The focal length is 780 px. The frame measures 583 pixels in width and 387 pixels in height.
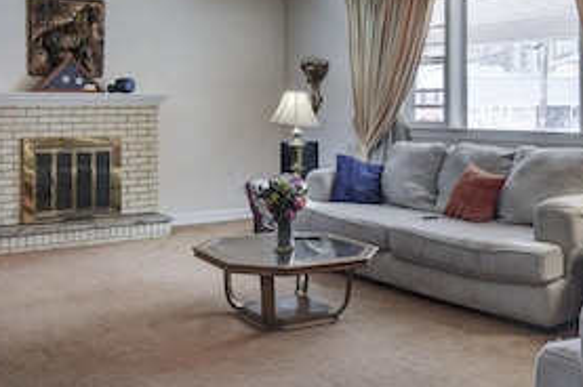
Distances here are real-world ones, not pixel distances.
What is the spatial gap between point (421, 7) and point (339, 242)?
7.56 ft

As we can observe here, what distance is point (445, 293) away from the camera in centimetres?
448

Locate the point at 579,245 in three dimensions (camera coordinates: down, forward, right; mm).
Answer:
(257, 4028, 1476)

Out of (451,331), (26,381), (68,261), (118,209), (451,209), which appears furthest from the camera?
(118,209)

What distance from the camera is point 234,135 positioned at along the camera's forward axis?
779cm

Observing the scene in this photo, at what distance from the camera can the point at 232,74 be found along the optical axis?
7689 mm

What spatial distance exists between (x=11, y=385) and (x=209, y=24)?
15.7ft

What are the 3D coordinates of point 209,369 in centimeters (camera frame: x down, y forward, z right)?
(75, 354, -35)

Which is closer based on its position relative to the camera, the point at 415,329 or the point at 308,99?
the point at 415,329

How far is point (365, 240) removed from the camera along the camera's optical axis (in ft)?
16.5

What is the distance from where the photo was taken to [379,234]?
4.89 metres

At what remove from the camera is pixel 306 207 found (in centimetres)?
561

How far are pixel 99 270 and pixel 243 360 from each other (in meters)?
2.29

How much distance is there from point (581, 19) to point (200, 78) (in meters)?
3.89

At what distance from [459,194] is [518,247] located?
987mm

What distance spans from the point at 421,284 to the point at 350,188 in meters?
1.28

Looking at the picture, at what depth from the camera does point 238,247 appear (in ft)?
14.2

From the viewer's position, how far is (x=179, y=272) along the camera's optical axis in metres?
5.49

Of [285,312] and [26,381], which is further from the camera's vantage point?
[285,312]

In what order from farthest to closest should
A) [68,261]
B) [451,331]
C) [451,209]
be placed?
[68,261] > [451,209] > [451,331]

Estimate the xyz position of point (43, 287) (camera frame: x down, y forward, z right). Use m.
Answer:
(0.58, 5.15, -1.58)

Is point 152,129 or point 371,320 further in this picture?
point 152,129

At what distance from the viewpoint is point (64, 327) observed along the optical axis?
13.9 feet
